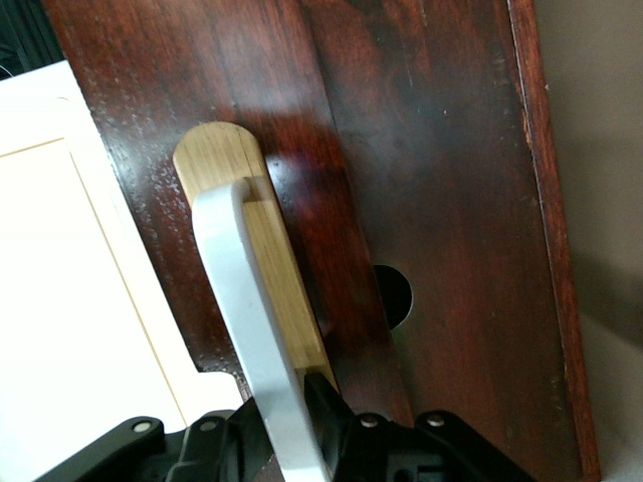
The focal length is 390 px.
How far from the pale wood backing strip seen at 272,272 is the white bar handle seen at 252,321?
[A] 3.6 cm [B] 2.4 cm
B
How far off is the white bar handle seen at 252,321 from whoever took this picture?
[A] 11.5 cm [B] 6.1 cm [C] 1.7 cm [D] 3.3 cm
A
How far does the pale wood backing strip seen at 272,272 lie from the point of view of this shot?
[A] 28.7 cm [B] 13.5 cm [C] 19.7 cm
B
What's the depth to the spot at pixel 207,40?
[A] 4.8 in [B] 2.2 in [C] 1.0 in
A
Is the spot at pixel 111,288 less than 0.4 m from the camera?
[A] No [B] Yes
B
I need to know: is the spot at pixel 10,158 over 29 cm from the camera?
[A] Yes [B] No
B
